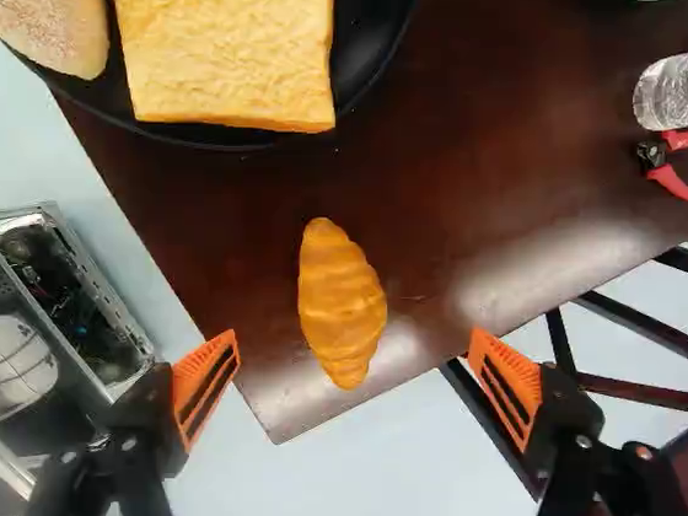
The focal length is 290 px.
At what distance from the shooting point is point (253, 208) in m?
0.214

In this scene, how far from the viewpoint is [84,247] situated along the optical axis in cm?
82.0

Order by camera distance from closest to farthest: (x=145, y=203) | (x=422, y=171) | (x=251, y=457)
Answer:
(x=145, y=203) → (x=422, y=171) → (x=251, y=457)

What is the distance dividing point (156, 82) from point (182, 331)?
93.6 cm

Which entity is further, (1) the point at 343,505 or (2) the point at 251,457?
(1) the point at 343,505

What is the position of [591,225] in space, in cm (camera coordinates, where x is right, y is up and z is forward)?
(24.6, 3.3, 28.6)

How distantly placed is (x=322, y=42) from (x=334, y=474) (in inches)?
58.51

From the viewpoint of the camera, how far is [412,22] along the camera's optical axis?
20.8 centimetres

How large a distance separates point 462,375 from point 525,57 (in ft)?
1.531

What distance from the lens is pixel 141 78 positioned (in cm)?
15.7

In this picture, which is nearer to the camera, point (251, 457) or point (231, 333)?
point (231, 333)

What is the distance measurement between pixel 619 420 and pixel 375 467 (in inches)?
59.57

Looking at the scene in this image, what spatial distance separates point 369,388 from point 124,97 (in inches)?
10.89

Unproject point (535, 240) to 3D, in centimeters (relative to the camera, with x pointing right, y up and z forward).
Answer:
(18.1, 1.7, 27.5)

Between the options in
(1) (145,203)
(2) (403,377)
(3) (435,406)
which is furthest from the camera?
(3) (435,406)

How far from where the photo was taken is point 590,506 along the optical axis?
0.259 feet

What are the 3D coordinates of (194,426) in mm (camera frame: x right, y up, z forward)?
(-68, -77, 132)

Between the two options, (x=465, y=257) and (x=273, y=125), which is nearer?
(x=273, y=125)

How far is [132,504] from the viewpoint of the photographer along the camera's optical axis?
83 mm

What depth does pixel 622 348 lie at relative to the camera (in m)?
1.410

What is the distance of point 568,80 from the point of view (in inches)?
9.61

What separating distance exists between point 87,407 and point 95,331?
0.822 feet

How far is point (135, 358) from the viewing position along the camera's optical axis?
2.834 feet
